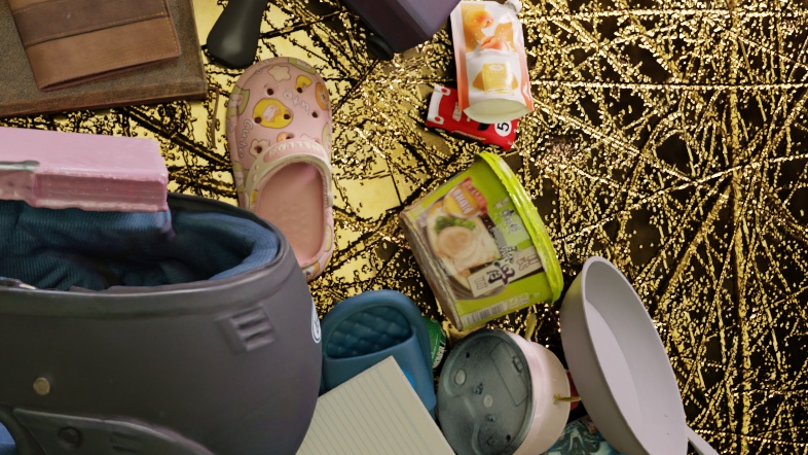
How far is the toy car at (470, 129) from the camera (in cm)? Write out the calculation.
Endpoints: (428, 103), (517, 131)
Real size ≈ 8.6 cm
Apparent size = √((517 - 428)² + (131 - 103)²) = 93 px
Focal length ≈ 940 px
Distance = focal length × real size / apparent size = 940 × 8.6 / 93 = 86.9 cm
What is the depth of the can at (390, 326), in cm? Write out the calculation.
Endpoints: (321, 328), (442, 332)
Real size ≈ 10.8 cm
Apparent size = √((442 - 321)² + (332 - 328)²) = 121 px
Distance = focal length × real size / apparent size = 940 × 10.8 / 121 = 83.9 cm
